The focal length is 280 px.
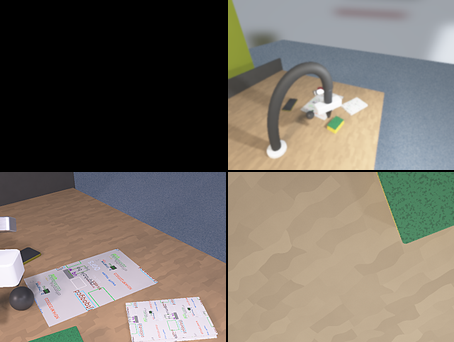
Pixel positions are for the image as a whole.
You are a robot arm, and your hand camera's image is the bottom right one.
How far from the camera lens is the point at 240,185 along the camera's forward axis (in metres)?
0.251

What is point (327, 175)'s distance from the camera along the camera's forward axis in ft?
0.805

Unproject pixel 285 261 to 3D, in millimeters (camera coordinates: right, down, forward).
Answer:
(-56, 5, 282)

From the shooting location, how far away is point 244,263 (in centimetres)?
28.4

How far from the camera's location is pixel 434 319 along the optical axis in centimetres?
30.9

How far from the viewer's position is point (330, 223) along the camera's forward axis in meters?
0.264

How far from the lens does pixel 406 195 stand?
0.699ft

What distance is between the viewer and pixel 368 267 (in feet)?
0.928

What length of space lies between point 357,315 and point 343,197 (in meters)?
0.132

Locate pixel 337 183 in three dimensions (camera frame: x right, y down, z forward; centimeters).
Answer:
(-0.3, -6.3, 24.8)

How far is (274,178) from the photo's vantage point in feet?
0.813

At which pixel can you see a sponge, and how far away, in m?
[452,177], 0.206 m
